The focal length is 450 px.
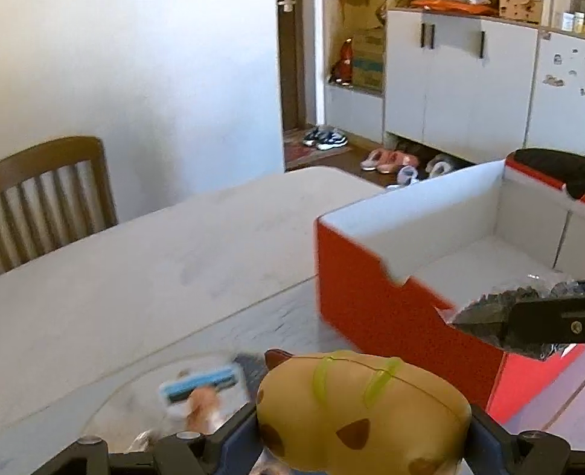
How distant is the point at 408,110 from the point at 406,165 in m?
0.334

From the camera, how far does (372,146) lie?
9.664 ft

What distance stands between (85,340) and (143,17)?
990 millimetres

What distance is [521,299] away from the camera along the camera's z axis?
0.170 m

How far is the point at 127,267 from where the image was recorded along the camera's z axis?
547 mm

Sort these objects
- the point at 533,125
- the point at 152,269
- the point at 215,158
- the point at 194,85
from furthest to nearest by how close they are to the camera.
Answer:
the point at 533,125, the point at 215,158, the point at 194,85, the point at 152,269

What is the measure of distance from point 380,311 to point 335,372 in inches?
8.91

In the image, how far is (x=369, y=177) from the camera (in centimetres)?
260.9

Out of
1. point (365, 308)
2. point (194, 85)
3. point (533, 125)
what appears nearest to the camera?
point (365, 308)

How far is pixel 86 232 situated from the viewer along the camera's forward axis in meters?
1.209

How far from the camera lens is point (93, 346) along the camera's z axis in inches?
16.76

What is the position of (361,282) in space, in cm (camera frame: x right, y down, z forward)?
(5.4, 3.5, 35.2)

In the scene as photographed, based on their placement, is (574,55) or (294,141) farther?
(294,141)

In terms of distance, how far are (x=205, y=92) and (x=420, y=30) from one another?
1524mm

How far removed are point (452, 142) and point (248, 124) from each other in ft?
4.511

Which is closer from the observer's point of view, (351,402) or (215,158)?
(351,402)

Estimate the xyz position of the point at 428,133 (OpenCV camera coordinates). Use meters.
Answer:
(0.760, -0.616, 2.471)

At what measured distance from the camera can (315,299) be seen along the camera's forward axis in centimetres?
46.3

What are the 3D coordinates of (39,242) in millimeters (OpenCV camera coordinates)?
(-726, -12, 1150)

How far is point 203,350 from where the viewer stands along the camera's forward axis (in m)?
0.409

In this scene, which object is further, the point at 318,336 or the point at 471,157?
the point at 471,157

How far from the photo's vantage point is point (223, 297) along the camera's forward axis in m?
0.477

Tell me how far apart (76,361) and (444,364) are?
13.62 inches
